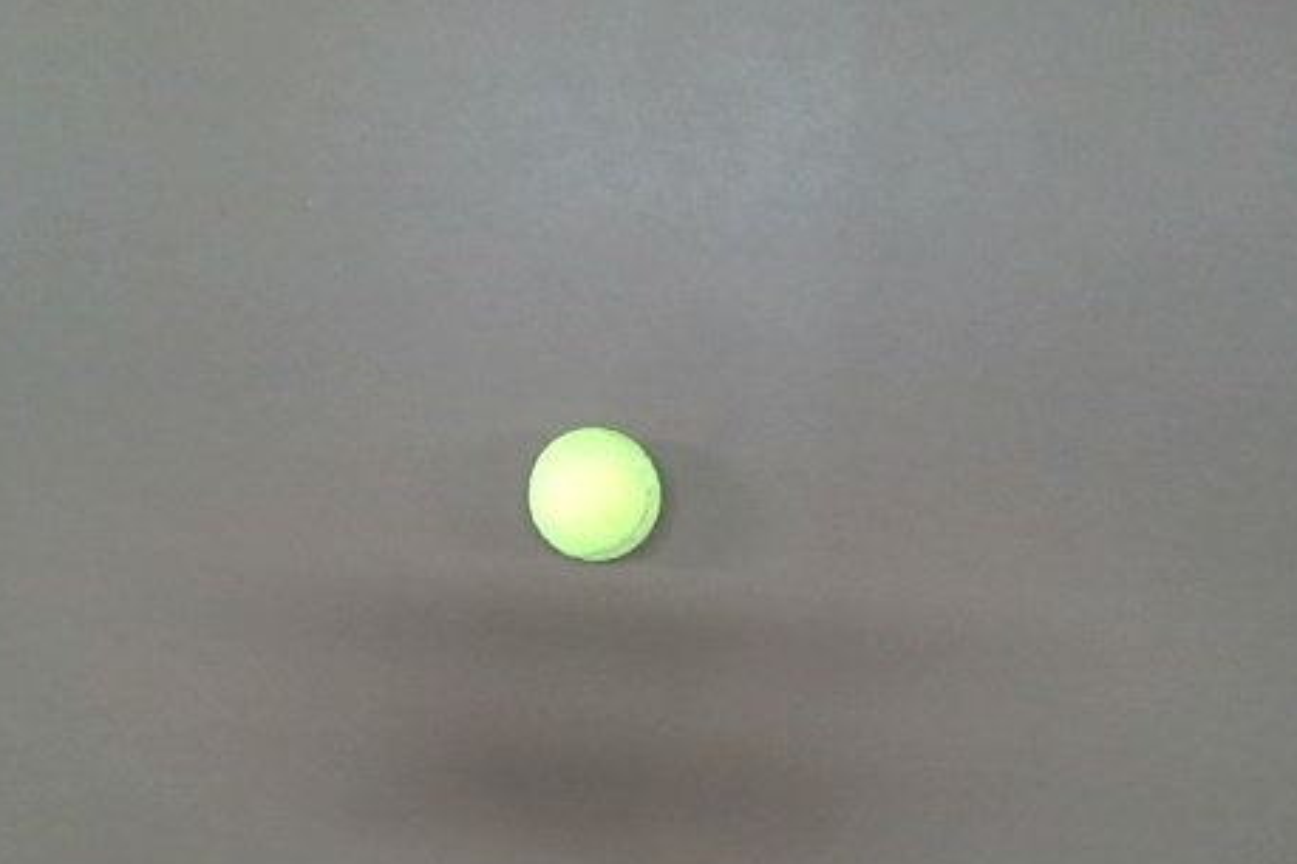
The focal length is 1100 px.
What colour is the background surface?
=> The background surface is a brownish grey.
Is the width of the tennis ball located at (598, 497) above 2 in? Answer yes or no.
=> Yes
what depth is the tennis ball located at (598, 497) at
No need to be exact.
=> 21 in
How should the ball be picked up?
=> Grip both sides so it can't roll
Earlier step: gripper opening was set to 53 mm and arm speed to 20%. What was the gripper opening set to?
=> 53 mm
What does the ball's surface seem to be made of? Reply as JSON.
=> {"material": "felt"}
